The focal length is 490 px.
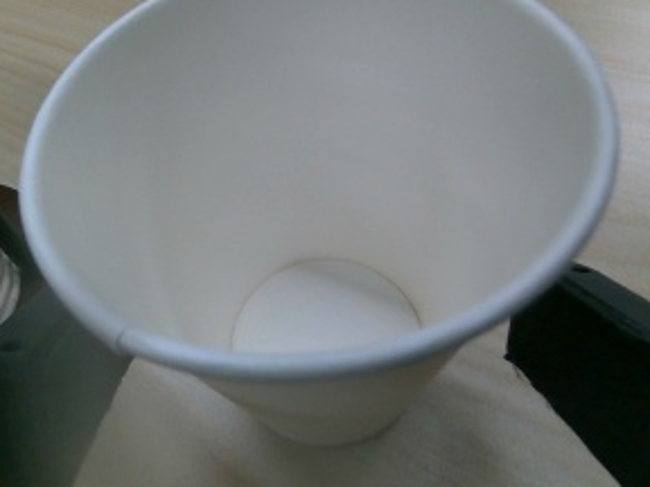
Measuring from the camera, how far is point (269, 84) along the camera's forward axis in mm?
99

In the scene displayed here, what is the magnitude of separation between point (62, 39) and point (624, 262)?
0.842 ft

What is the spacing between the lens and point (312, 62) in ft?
0.32

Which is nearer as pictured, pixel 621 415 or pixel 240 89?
pixel 621 415

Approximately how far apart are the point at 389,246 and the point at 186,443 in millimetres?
74

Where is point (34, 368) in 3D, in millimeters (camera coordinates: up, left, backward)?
(-16, 38, -60)

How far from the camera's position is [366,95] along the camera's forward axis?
102mm

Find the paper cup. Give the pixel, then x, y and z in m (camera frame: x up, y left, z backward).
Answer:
(319, 204), at (0.009, 0.001, -0.109)

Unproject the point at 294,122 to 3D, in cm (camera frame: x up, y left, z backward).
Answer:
(2.3, 0.6, -9.4)

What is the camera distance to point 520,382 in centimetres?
13.4

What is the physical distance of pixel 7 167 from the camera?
187 mm

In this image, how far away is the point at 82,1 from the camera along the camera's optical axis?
0.25 metres

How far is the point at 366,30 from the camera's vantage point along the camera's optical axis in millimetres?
93

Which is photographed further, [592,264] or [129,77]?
[592,264]

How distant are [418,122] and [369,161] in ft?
0.04

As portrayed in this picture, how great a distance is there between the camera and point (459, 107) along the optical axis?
93 mm

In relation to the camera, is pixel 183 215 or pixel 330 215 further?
pixel 330 215

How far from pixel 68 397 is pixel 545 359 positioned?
7.6 cm
